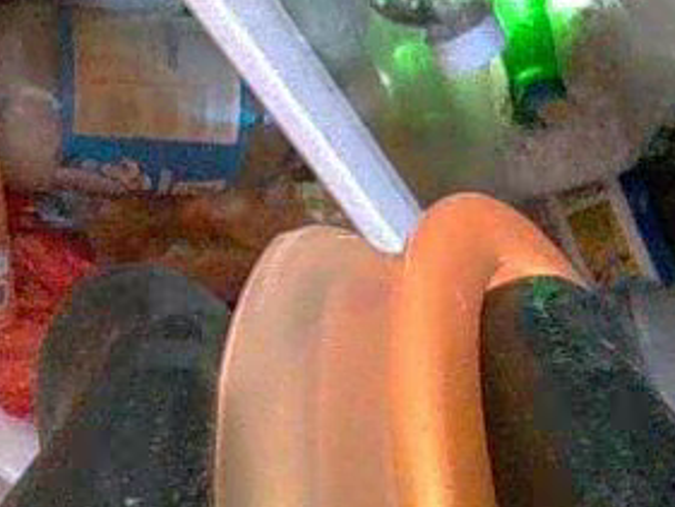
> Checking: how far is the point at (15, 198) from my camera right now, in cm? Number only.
41.8
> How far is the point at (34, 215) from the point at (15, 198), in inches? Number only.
0.5
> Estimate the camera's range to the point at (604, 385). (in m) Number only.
0.073
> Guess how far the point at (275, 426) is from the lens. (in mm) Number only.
76
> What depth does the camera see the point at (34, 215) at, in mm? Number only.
426
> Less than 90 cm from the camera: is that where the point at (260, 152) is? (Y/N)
Y
